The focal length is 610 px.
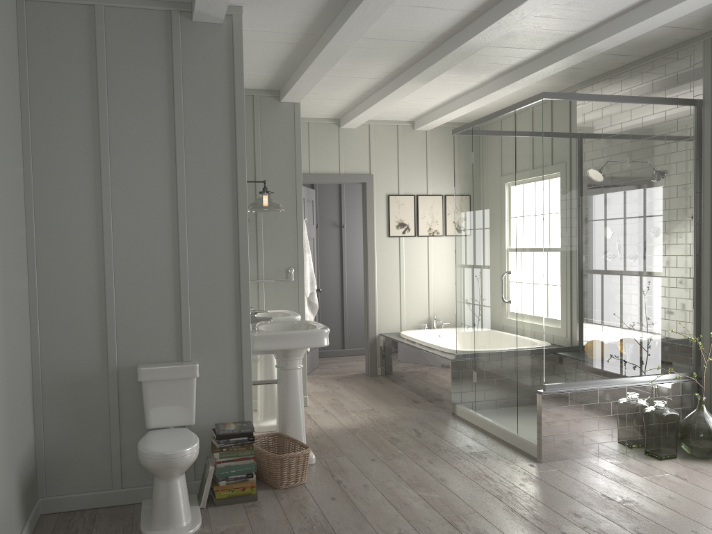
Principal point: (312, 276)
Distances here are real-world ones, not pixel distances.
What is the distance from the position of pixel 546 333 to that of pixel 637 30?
193 cm

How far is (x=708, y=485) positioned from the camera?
3517mm

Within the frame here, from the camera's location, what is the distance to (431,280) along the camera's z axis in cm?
686

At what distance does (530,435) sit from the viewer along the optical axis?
413cm

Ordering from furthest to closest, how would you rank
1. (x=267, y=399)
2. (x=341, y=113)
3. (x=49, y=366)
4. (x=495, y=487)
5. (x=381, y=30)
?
(x=341, y=113) → (x=267, y=399) → (x=381, y=30) → (x=495, y=487) → (x=49, y=366)

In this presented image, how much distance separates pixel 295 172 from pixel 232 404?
2.49 m

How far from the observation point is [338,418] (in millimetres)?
5086

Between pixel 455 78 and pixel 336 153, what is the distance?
5.83 ft

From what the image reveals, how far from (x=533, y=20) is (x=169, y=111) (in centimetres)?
229

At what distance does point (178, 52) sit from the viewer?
340 centimetres

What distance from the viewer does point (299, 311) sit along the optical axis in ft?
17.9

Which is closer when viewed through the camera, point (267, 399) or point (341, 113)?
point (267, 399)

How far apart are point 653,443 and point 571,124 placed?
2.13 m

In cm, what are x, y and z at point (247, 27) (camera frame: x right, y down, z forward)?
(-40, -154, 381)

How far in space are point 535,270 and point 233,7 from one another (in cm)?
247

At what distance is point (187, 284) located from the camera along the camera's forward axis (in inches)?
136

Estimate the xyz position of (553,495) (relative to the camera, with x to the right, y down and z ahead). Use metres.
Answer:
(1.34, 1.22, 3.43)

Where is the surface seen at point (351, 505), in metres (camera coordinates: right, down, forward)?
(0.21, 1.25, 3.35)

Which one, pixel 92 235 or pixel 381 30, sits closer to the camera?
pixel 92 235

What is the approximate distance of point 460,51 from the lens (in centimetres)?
405

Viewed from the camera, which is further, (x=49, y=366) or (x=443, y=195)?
(x=443, y=195)

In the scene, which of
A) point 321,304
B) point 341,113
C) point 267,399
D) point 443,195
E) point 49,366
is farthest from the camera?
point 321,304

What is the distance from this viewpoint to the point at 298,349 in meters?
3.96
